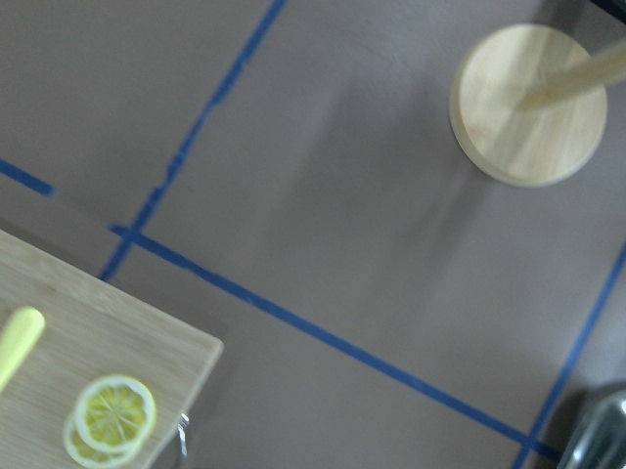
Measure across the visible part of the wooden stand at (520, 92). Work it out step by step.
True size ~ 14.5 cm
Edge pixels: (493, 34), (561, 179)
Size in pixels = sqrt((561 - 493)**2 + (179 - 34)**2) = 160 px
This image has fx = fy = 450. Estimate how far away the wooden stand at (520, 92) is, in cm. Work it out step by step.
Distance from the camera = focal length * true size / size in pixels = 450 * 14.5 / 160 = 40.8 cm
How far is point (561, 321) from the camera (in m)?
0.42
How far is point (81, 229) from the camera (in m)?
0.37
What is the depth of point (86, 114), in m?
0.37
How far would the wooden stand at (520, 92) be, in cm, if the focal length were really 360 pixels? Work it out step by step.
Distance from the camera = focal length * true size / size in pixels = 360 * 14.5 / 160 = 32.6 cm
